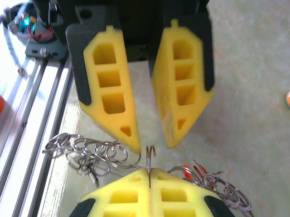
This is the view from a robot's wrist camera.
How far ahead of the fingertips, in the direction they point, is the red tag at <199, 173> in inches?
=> Approximately 5.2 inches.
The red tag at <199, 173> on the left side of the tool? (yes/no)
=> No.
